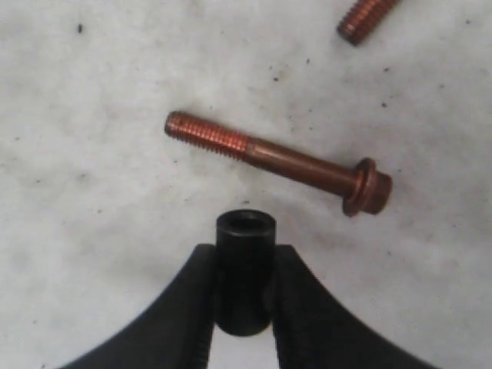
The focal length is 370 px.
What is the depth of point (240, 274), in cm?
10.4
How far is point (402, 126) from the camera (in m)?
0.125
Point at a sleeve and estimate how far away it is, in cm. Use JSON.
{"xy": [244, 269], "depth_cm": 10.4}
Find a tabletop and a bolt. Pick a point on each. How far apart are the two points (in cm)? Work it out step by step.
Tabletop: at (78, 231), depth ≈ 13.9 cm
Bolt: at (280, 164), depth ≈ 12.0 cm
Difference in the image plane ≈ 7.7 cm
Depth difference = 13.9 - 12.0 = 1.9 cm
Straight-line distance = sqrt(difference in the image plane^2 + depth difference^2) = sqrt(7.7^2 + 1.9^2) = 7.9 cm
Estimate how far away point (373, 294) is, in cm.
14.6
